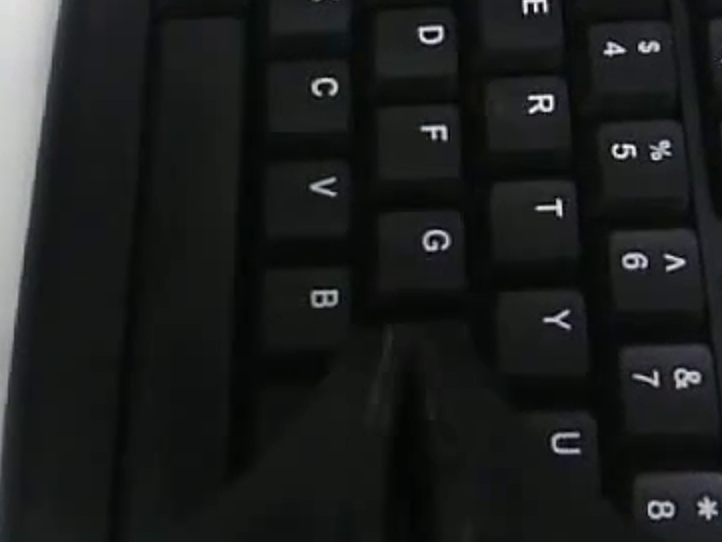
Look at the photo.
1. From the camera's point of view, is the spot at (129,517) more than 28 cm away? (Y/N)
N
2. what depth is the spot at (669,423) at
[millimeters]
about 155 mm
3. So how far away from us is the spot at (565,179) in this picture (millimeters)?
about 167 mm
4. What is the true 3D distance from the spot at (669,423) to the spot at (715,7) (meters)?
about 0.07 m
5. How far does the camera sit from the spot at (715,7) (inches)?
about 7 in
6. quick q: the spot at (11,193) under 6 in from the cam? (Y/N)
N
